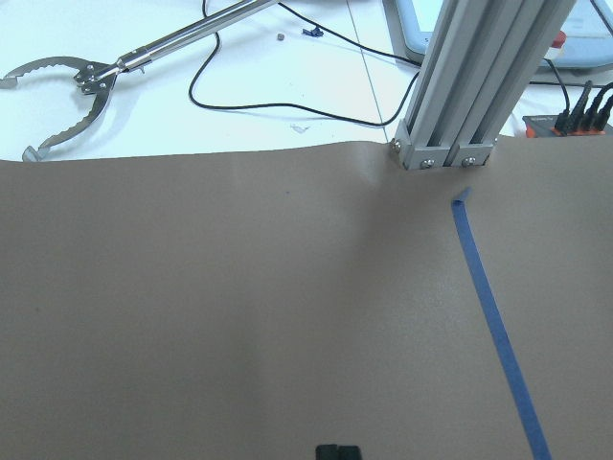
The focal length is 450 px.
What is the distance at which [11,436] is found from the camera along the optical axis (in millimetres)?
230

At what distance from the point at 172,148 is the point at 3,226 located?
21.0 cm

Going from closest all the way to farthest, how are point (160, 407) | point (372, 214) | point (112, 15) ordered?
point (160, 407) < point (372, 214) < point (112, 15)

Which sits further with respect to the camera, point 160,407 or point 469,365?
point 469,365

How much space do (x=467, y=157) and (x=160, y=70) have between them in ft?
1.276

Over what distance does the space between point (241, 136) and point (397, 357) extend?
316 mm

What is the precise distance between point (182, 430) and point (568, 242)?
0.282 metres

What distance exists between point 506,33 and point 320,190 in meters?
0.151

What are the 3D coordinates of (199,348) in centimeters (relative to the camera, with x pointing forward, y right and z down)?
(26.1, -6.3, 6.8)

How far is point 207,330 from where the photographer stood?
0.267 meters

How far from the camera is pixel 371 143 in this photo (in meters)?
0.348

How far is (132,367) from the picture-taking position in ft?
0.829

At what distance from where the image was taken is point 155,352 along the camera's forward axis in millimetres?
258

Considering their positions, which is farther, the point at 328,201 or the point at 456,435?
the point at 328,201

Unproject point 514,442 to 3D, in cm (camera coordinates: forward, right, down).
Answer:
(24.3, 11.4, 11.5)

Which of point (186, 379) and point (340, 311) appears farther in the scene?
point (340, 311)

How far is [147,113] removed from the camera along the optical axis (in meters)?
0.501

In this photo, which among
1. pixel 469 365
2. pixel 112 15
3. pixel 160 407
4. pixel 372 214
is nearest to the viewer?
pixel 160 407

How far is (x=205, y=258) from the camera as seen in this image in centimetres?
29.1

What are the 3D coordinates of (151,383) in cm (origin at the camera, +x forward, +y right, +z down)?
(24.9, -8.7, 8.4)

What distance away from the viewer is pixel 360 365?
10.26 inches

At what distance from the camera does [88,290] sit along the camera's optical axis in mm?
275

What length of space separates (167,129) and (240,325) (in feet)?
0.984
